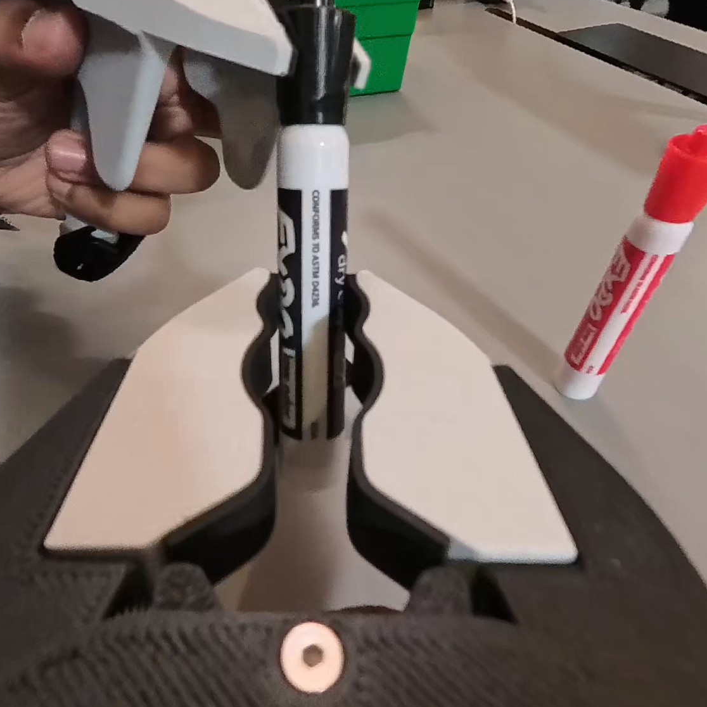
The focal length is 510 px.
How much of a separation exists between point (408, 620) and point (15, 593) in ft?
0.15

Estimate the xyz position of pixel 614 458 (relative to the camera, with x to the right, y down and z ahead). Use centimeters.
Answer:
(10.5, 4.0, 22.2)

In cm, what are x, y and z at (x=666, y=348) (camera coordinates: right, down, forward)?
(15.1, -0.5, 26.3)

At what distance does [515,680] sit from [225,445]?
0.153 feet

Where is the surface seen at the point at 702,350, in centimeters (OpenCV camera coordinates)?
(16.8, -0.5, 26.4)

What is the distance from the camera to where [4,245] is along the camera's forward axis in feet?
0.97

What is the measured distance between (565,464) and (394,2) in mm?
434

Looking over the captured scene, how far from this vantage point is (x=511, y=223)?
1.076 feet

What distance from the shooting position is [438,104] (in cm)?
44.6

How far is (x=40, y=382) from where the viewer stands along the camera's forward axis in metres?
0.23

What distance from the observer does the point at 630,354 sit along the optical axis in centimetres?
26.0

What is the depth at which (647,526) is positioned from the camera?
7.4 cm

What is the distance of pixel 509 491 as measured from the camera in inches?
3.02

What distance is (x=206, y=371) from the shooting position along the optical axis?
0.302 feet

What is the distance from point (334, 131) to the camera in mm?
108

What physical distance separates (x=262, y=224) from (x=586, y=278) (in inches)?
7.66

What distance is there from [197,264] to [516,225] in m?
0.20
